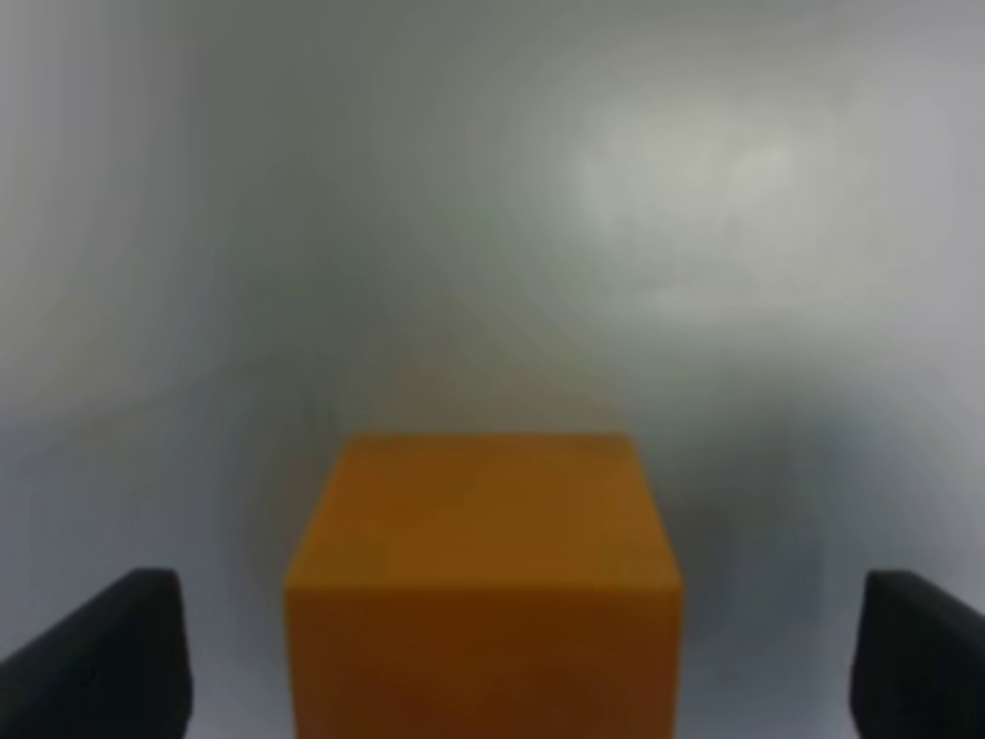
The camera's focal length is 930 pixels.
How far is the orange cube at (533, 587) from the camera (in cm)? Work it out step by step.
Physical size ≈ 4.4 cm
Edges: (287, 587), (682, 587)
Size in pixels = 682 − 287 = 395 px
Distance from the camera = focal length × physical size / size in pixels = 930 × 4.4 / 395 = 10.4 cm
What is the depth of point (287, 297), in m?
0.14
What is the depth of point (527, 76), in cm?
13.1
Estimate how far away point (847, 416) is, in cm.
14.8
